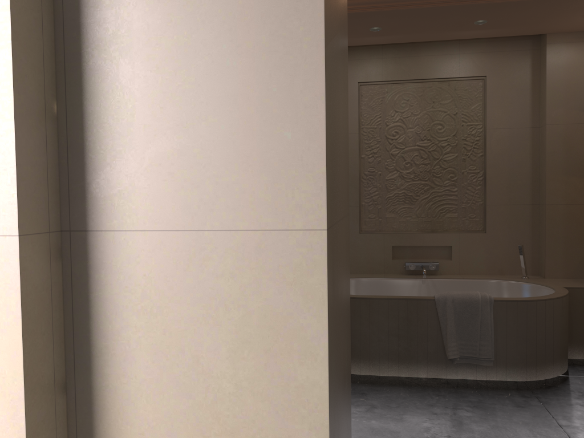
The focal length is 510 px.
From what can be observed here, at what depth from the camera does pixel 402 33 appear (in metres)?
3.97

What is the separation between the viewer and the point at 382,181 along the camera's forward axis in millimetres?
4447

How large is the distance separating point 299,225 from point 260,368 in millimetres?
252

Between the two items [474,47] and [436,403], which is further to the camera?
[474,47]

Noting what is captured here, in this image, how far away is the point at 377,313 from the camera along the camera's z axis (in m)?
3.43

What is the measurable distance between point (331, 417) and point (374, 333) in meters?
2.64

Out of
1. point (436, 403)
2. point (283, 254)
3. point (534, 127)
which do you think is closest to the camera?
point (283, 254)

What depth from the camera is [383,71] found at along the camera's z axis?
438cm

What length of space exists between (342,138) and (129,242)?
62cm

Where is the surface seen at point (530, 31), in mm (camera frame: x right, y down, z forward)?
(1862, -1470, 3956)

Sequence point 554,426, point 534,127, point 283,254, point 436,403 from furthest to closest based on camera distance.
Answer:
point 534,127
point 436,403
point 554,426
point 283,254

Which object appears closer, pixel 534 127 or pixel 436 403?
pixel 436 403

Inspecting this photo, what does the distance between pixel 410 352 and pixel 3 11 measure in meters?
3.14

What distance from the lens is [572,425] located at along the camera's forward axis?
2658mm

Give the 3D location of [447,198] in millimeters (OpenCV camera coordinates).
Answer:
(1346, -175, 4364)

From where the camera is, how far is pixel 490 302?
3286 mm

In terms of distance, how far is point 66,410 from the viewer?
919 mm

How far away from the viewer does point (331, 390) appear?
888mm

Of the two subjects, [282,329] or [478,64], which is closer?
[282,329]

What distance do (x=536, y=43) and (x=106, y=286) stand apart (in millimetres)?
4325

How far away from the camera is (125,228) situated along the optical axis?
890 mm

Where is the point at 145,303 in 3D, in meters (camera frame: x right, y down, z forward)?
(-0.26, 0.15, 0.89)

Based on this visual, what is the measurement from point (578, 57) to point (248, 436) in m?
4.23
